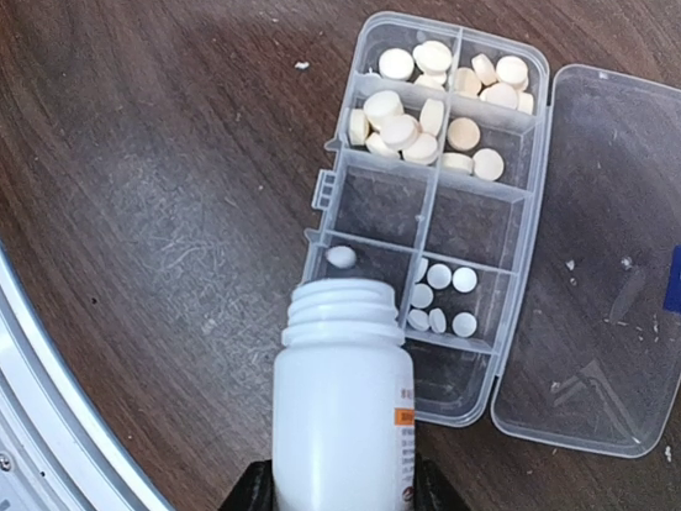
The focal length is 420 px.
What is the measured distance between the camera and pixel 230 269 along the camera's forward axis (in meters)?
0.144

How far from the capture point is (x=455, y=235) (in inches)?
5.41

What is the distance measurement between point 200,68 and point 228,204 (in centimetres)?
5.6

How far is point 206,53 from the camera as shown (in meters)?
0.145

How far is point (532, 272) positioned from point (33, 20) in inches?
10.26

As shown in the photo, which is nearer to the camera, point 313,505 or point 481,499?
point 313,505

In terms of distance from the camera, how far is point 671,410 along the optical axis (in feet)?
0.429

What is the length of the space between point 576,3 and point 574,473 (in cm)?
19.3

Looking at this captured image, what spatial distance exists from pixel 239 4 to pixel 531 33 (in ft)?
0.380

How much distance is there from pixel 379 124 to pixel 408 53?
0.106 ft

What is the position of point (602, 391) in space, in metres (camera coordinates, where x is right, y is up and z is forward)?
(0.101, -0.052, 0.133)

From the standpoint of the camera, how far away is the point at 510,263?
0.130 metres

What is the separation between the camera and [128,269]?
0.147 m

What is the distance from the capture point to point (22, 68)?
0.500 feet

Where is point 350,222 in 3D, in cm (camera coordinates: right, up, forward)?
(0.4, 1.1, 14.0)

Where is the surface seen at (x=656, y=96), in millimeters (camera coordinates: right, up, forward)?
(132, 66, 131)

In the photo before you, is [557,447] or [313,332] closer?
[313,332]

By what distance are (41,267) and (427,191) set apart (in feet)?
0.529

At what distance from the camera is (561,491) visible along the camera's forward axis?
0.135 m

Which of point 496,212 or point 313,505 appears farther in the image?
point 496,212

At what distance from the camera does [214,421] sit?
14.4 cm
